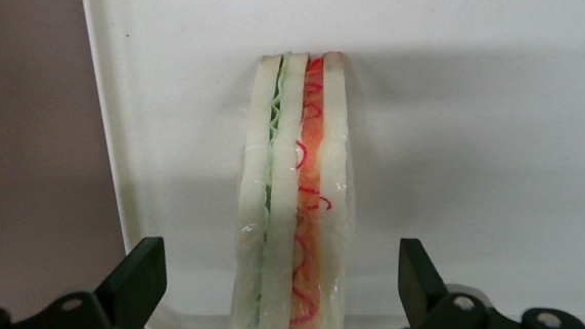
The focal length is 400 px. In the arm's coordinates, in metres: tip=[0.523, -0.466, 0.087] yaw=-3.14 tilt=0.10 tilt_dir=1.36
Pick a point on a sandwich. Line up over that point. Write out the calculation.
Sandwich: pixel (297, 193)
Where the gripper would land: (285, 243)
Error right in the image ~ 0.005 m
Error up in the image ~ 0.017 m
Image right, in the arm's axes = (cos(yaw), sin(yaw)) = (cos(-3.14), sin(-3.14)) = (-1.000, -0.002)
Image up, in the arm's axes = (-sin(yaw), cos(yaw)) = (0.002, -1.000)
Move = error right * image right + error up * image up = 0.005 * (-1.000, -0.002) + 0.017 * (0.002, -1.000) = (-0.005, -0.017) m
Target = tip + move = (0.523, -0.466) + (-0.005, -0.017) = (0.518, -0.483) m
Distance to move = sqrt((-0.005)**2 + (-0.017)**2) = 0.018 m
Lined up to begin with (within 0.02 m)? 0.018 < 0.02, so yes
